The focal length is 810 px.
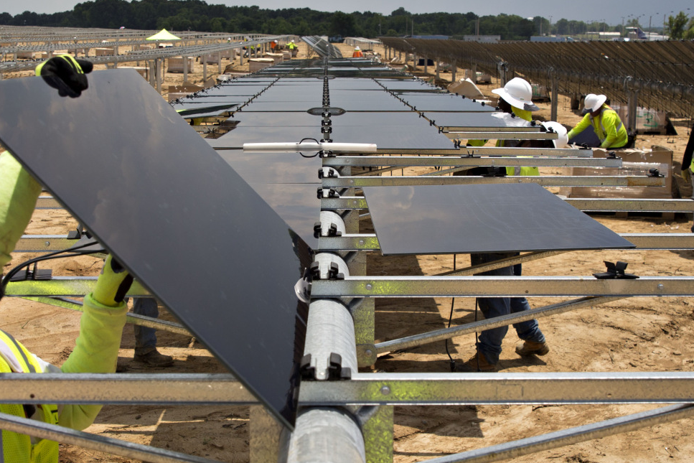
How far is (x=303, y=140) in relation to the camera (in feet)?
20.2

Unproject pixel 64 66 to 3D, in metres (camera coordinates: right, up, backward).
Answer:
(-0.57, 0.33, -1.63)

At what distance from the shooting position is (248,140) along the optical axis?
21.5 feet

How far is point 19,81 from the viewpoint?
163cm

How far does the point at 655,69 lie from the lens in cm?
1821

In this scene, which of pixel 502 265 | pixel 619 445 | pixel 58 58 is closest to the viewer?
pixel 58 58

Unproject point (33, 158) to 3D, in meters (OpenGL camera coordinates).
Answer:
(-0.56, 0.13, -1.45)

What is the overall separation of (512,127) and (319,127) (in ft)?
6.08

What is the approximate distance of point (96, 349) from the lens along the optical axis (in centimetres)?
217

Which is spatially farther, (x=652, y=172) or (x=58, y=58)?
(x=652, y=172)

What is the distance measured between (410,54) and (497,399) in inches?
2423

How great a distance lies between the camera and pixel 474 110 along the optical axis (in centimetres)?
931

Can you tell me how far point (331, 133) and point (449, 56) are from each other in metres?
37.4

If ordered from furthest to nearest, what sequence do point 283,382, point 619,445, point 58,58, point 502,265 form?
point 619,445 → point 502,265 → point 283,382 → point 58,58

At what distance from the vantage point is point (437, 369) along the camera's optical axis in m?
6.68

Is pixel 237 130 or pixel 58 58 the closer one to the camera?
pixel 58 58

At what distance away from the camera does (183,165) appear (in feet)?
7.65

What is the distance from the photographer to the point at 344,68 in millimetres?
18969

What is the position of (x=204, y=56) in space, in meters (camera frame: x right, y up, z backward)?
(-6.90, 8.44, -39.16)

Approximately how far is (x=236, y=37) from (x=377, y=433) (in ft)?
243

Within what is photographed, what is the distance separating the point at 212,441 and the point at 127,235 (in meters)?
4.23

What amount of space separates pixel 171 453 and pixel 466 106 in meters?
8.15
